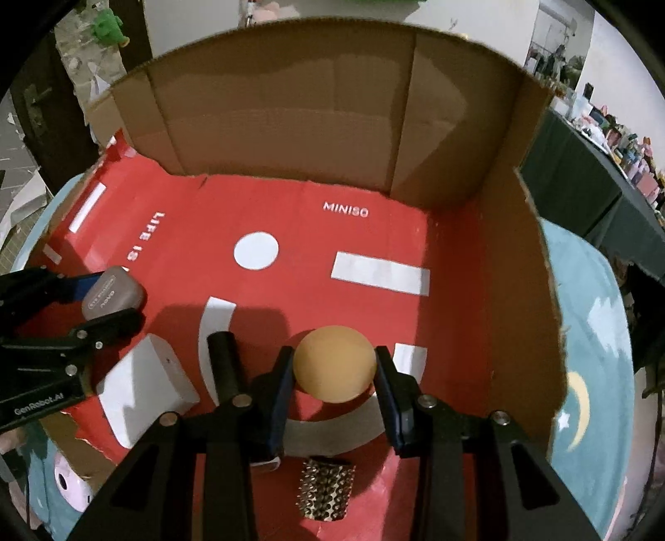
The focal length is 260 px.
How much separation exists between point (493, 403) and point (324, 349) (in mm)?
85

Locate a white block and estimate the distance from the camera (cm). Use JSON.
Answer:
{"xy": [146, 387], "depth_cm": 9.8}

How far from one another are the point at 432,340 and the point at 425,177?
0.380 feet

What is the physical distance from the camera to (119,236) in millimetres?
176

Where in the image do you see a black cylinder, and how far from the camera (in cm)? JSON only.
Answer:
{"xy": [222, 366], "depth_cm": 11.7}

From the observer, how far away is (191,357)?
132 mm

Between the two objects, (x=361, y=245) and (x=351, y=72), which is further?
(x=361, y=245)

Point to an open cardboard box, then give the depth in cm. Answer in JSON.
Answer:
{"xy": [491, 258], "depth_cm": 13.2}

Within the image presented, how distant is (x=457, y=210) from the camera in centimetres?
17.8

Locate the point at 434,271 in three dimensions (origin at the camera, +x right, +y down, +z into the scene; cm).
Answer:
(6.9, -1.2, 16.4)

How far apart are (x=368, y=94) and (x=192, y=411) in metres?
0.218

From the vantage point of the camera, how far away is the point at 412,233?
18.0 centimetres

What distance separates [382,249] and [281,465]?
149 mm

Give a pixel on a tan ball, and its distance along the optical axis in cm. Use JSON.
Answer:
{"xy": [335, 364], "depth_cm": 10.7}

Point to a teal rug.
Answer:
[590,333]

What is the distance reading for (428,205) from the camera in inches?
7.37

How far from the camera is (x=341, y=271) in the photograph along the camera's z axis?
16.5 centimetres

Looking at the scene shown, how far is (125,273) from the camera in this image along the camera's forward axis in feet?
0.445

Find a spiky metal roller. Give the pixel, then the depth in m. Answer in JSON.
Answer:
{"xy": [326, 487], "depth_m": 0.085}

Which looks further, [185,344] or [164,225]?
[164,225]

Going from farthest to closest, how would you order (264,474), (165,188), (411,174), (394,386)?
1. (165,188)
2. (411,174)
3. (264,474)
4. (394,386)

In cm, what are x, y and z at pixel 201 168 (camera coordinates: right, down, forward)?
(-13.1, -11.9, 20.9)

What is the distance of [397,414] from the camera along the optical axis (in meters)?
0.070
